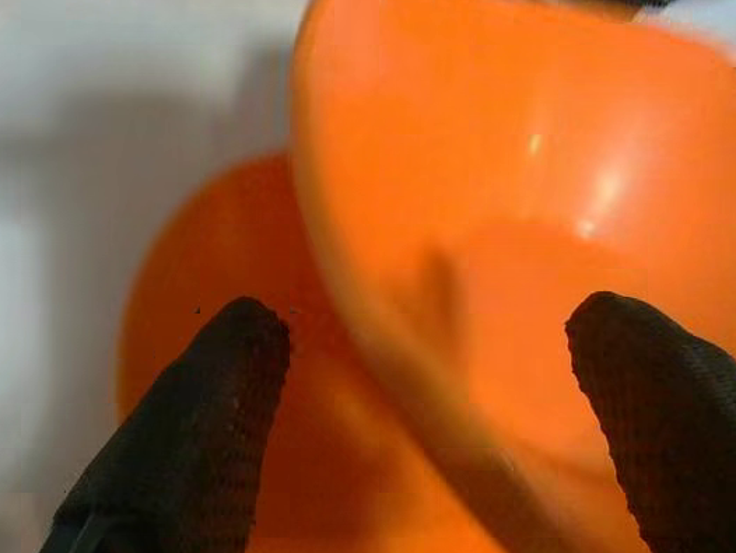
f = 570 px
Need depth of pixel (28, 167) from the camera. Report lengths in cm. approx. 16.4 centimetres
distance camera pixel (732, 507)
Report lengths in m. approx. 0.058 metres
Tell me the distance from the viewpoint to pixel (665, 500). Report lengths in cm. approx. 6.9 centimetres
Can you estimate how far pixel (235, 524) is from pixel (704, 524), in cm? approx. 5.6 centimetres
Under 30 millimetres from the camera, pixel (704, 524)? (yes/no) no
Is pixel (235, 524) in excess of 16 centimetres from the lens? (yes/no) no
